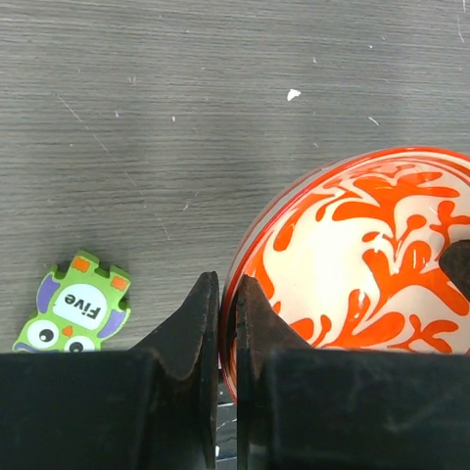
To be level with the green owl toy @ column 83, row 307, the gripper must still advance 4.7 centimetres.
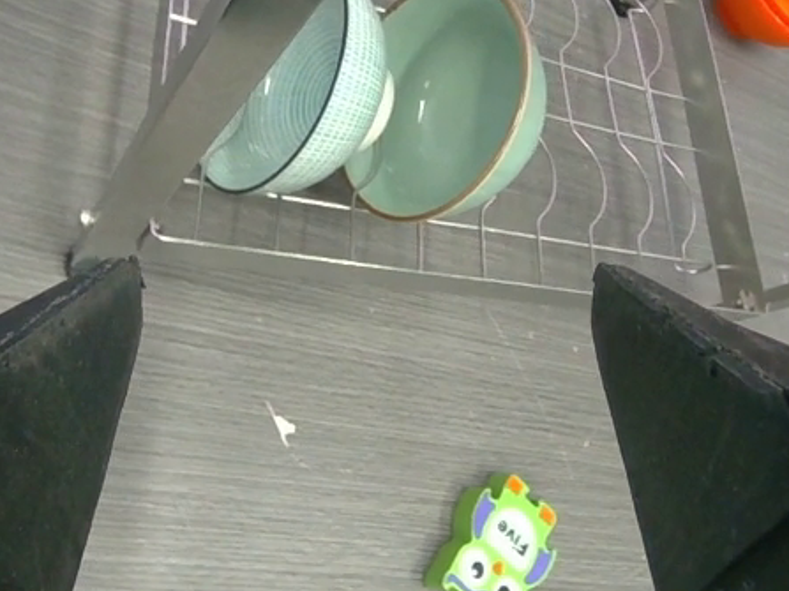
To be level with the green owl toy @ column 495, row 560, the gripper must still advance 1.7 centimetres.
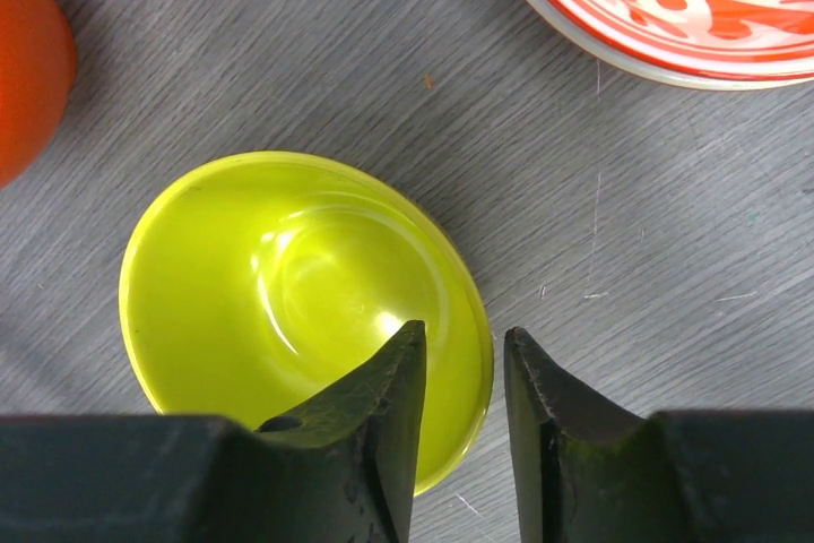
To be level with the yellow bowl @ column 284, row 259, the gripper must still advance 3.7 centimetres.
